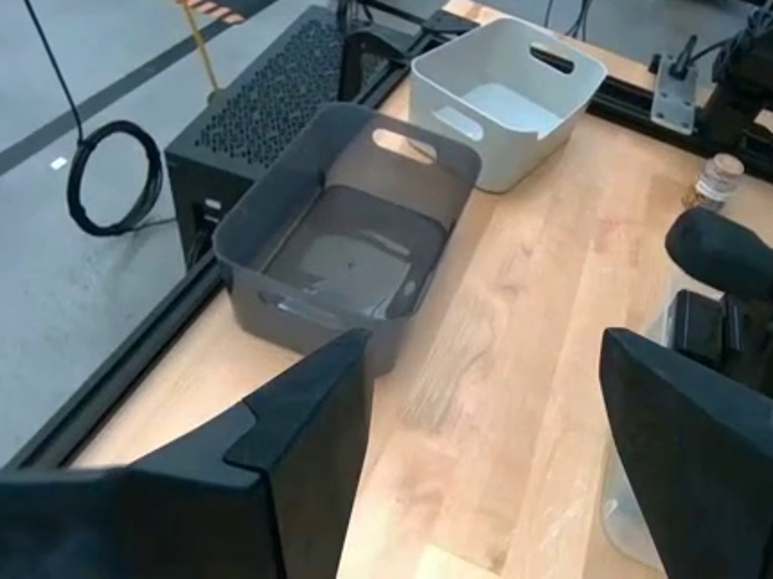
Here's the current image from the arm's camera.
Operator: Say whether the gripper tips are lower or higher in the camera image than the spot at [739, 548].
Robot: In the camera image, the gripper tips appear higher than the spot at [739, 548].
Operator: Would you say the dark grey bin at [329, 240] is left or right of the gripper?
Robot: I'd say left.
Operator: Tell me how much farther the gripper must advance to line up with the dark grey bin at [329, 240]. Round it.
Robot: It's 37 cm.
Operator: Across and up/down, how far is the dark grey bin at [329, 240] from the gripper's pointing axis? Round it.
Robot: Move the gripper 10 cm to the left and 9 cm down.
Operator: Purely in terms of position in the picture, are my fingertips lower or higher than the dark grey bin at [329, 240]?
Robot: In the picture, the fingertips appear lower than the dark grey bin at [329, 240].
